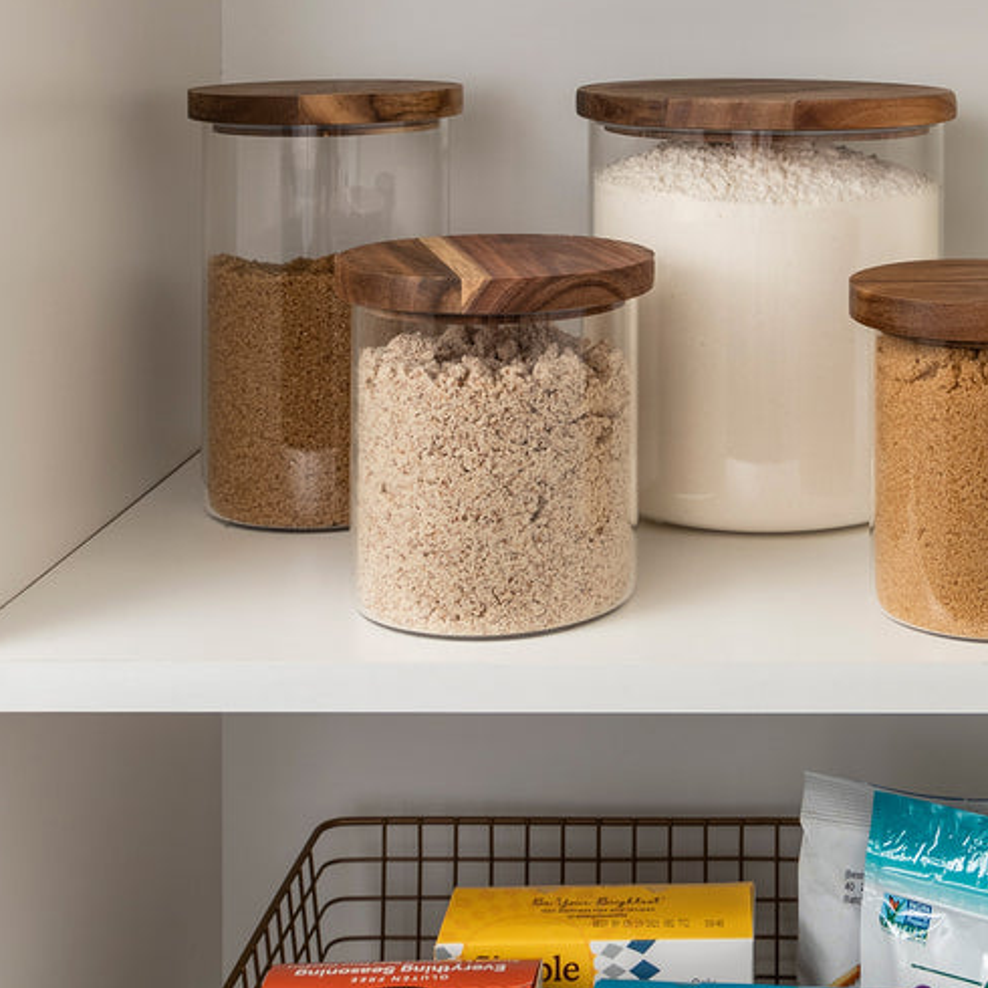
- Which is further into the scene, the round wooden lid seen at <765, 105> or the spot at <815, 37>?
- The spot at <815, 37> is farther.
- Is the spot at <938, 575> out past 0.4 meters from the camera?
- yes
